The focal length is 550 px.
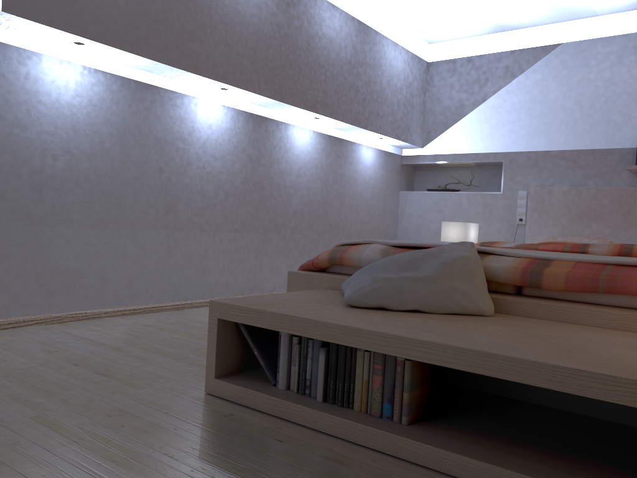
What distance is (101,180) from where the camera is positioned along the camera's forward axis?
9.60 feet

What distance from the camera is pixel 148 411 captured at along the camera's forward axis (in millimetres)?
1604

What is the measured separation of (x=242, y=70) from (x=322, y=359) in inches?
91.1

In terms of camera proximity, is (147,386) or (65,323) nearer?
(147,386)

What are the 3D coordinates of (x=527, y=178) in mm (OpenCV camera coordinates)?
(1807, -520, 4776)

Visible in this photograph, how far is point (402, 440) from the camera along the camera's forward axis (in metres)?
1.36

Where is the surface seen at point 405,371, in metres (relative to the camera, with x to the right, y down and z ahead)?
(0.23, 0.35, 1.45)

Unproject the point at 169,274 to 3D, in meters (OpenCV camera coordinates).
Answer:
(-0.90, 0.21, 3.32)

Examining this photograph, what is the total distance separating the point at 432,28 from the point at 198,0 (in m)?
2.58

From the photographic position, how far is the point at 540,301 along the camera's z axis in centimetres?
182

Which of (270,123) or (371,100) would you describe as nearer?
(270,123)

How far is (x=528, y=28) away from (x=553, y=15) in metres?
0.32

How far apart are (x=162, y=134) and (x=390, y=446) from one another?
241 centimetres

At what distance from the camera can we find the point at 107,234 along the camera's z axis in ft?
9.76

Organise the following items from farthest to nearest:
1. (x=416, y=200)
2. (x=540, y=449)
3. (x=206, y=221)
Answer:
(x=416, y=200) → (x=206, y=221) → (x=540, y=449)

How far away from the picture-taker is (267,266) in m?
4.01

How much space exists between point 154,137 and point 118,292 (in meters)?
0.90

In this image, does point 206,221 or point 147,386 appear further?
point 206,221

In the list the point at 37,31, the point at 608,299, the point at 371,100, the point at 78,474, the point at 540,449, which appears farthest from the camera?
the point at 371,100

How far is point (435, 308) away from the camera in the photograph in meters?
1.76

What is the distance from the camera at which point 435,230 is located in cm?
528

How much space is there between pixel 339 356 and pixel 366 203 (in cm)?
354

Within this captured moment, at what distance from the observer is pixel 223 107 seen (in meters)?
3.58
